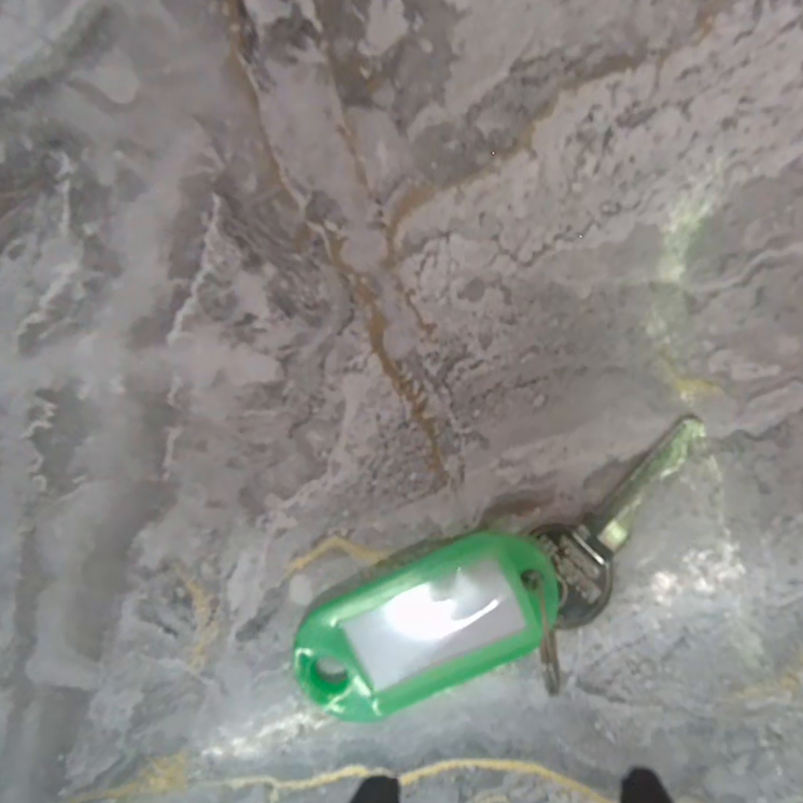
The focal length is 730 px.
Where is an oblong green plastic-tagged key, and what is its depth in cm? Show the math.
Location: (451, 615)
Opposite edges: (297, 681), (554, 570)
Size in the image = sqrt((554 - 297)^2 + (681 - 570)^2) = 280 px
True size: about 4.9 cm
Depth = focal length * true size / size in the image = 730 * 4.9 / 280 = 12.8 cm
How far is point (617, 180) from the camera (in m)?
0.112
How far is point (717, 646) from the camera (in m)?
0.129
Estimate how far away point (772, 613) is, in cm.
12.7
